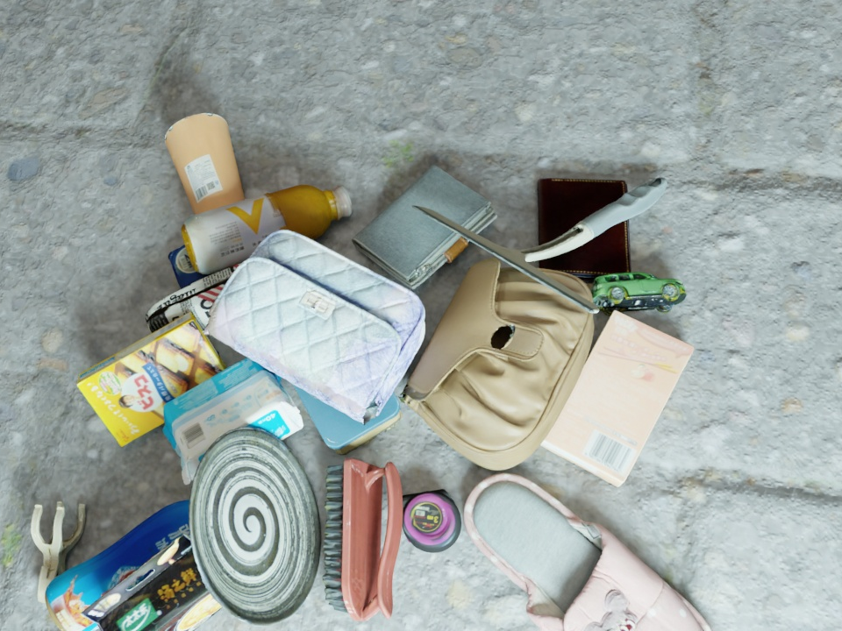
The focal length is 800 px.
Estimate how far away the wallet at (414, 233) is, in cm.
88.9
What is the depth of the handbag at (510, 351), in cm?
78.6
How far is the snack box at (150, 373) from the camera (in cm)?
85.6
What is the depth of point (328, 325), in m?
0.750
